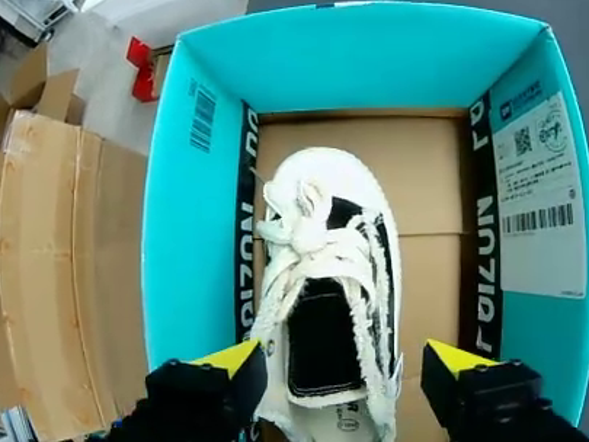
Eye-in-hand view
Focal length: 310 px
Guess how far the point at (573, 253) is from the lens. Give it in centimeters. 10.8 centimeters
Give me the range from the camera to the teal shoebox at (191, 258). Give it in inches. 6.6 inches
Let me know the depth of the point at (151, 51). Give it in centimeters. 84.0 centimeters
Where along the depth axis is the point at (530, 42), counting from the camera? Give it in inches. 4.8 inches
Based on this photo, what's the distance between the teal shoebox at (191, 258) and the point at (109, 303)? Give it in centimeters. 38.1 centimeters
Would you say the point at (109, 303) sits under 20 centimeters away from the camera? nope
